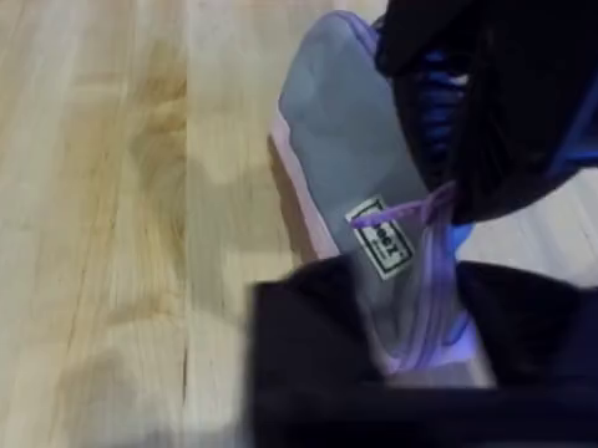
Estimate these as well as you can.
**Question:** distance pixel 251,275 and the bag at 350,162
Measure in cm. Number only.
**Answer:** 10.0

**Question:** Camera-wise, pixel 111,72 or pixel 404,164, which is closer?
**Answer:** pixel 404,164

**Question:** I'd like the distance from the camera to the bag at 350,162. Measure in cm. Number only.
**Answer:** 23.7

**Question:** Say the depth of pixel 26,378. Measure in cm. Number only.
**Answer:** 25.1

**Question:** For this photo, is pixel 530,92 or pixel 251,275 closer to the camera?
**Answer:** pixel 530,92

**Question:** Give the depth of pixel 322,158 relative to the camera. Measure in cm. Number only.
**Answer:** 25.2

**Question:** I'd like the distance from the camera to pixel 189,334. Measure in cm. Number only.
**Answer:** 26.7

